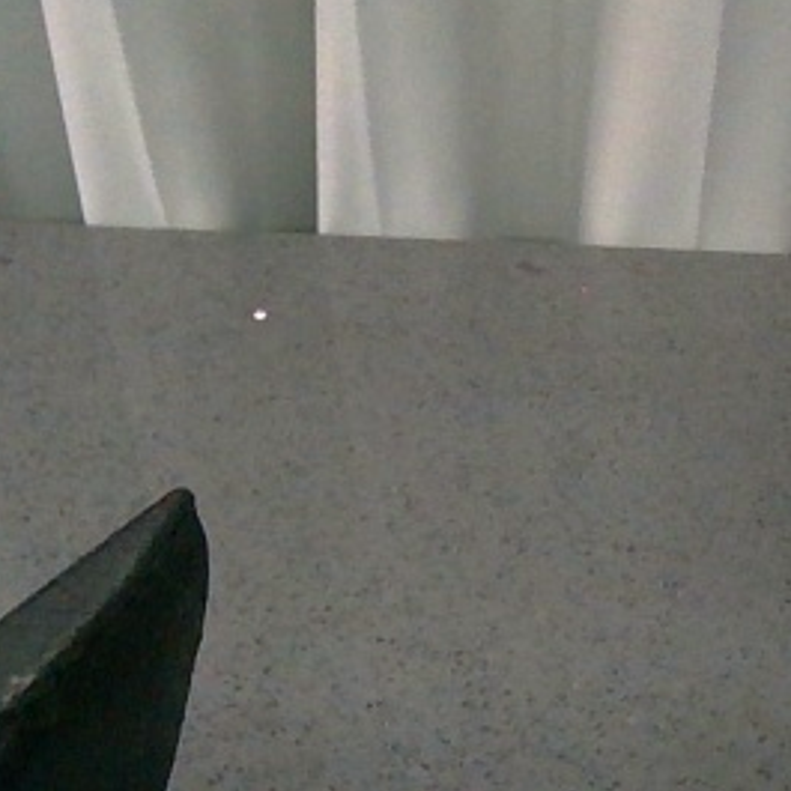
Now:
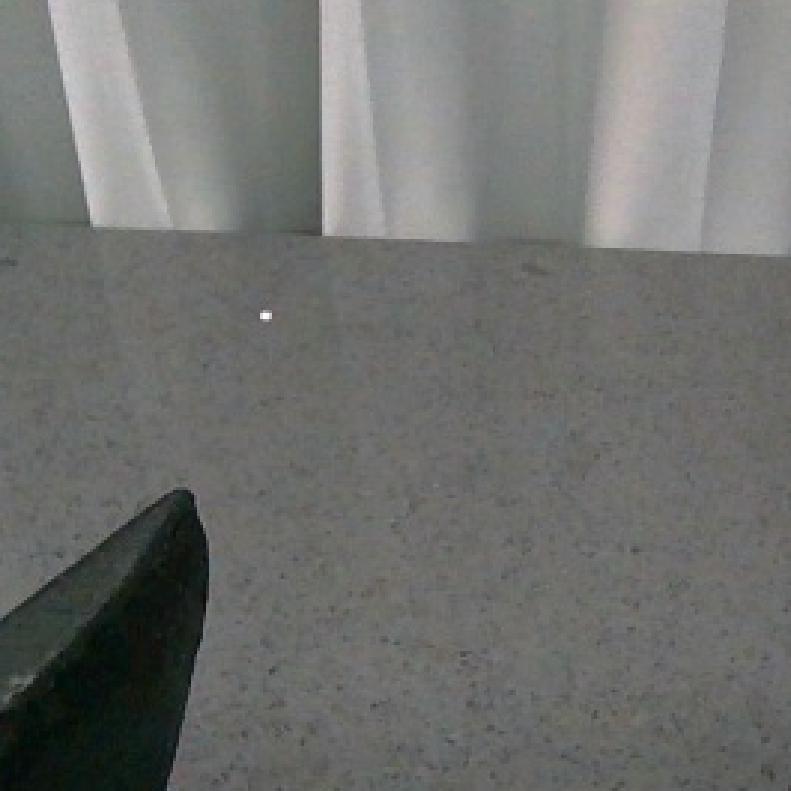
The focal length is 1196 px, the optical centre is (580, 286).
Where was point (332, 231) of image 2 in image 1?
[327, 229]
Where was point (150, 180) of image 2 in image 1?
[145, 179]
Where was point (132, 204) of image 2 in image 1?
[127, 203]
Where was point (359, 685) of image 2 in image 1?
[354, 685]
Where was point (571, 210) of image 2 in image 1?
[566, 208]
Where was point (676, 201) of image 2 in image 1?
[671, 198]
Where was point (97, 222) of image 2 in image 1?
[91, 221]
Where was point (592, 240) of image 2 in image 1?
[588, 238]
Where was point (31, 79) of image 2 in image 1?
[25, 78]
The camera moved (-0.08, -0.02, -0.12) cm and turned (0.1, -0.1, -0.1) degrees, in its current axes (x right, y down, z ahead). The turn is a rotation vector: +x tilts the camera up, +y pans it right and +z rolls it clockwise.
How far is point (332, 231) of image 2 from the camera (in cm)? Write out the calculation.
Match in image 1: (327, 229)
Lens distortion: small
With the camera's turn undone = (327, 229) rotated by (-0.1, 0.1, 0.1) degrees = (329, 231)
Parallax in x = 329 - 332 = -3 px, too small to triangulate
Depth by eye ≈ 69.2 cm
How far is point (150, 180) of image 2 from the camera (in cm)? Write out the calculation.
Match in image 1: (145, 179)
Lens distortion: small
With the camera's turn undone = (145, 179) rotated by (-0.1, 0.1, 0.1) degrees = (148, 180)
Parallax in x = 148 - 150 = -2 px, too small to triangulate
Depth by eye ≈ 65.8 cm
